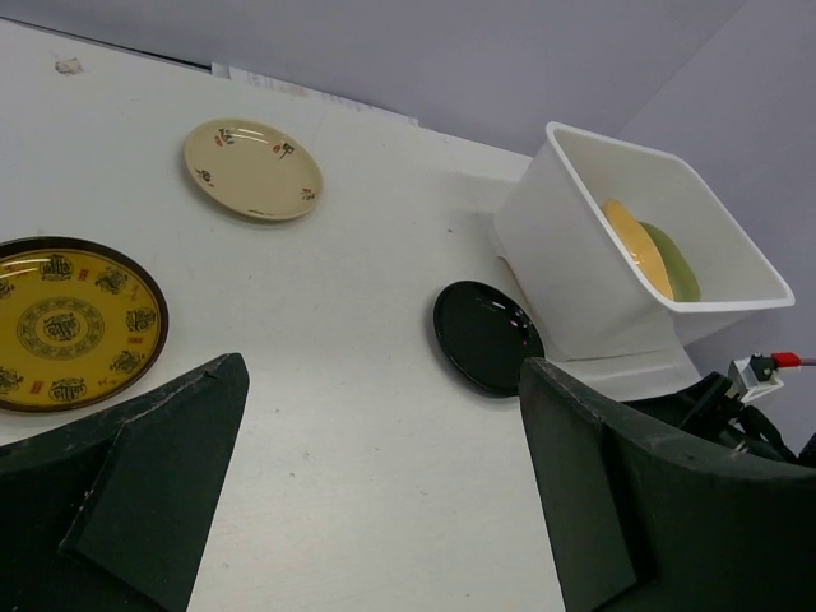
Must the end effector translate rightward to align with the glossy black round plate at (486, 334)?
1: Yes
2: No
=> 1
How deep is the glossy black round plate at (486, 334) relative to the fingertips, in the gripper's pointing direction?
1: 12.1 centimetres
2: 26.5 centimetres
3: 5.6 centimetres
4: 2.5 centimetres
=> 2
